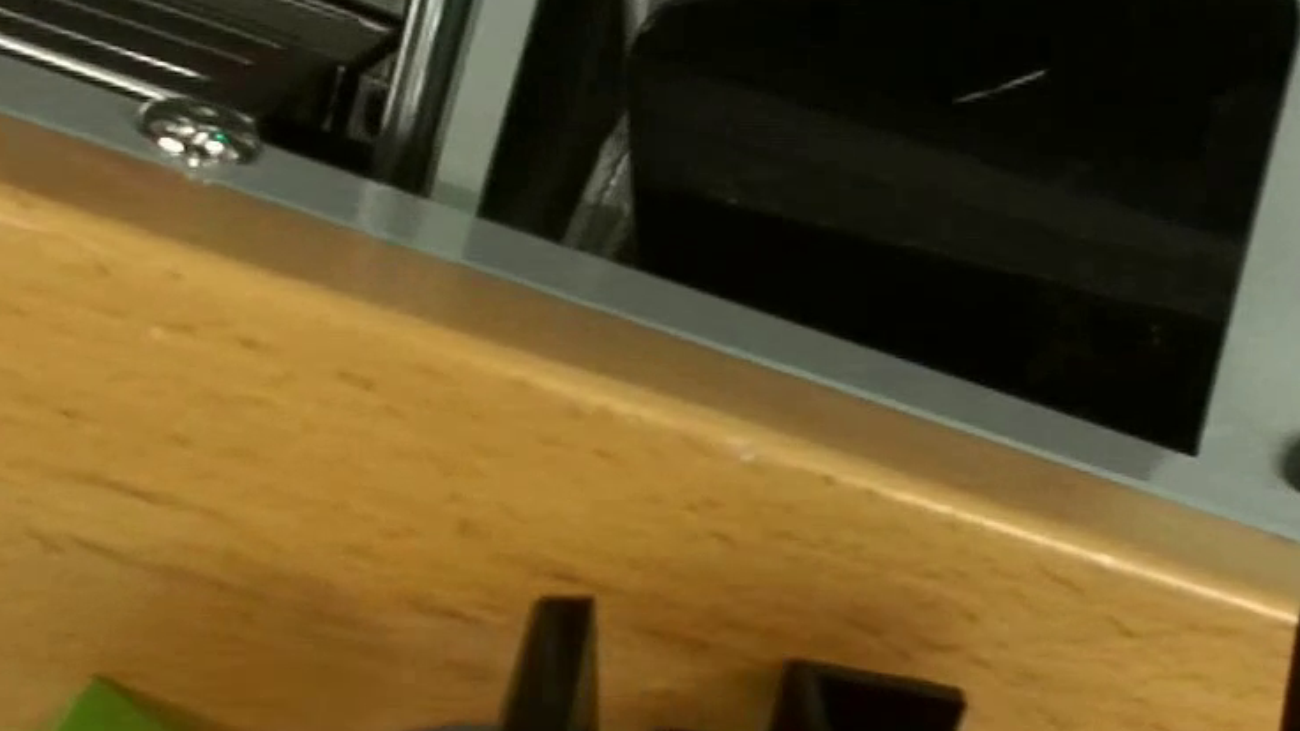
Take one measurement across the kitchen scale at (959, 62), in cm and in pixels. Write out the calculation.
Real span ~ 15.0 cm
Opposite edges: (627, 135), (1274, 135)
Apparent span = 1274 - 627 = 647 px
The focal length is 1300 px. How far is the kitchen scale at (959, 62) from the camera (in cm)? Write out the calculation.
Depth = focal length * real span / apparent span = 1300 * 15.0 / 647 = 30.1 cm
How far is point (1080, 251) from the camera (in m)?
0.31
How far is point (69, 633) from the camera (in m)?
0.21
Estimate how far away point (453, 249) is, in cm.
23.2
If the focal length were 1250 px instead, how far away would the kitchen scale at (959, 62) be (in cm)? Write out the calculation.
Depth = focal length * real span / apparent span = 1250 * 15.0 / 647 = 29.0 cm
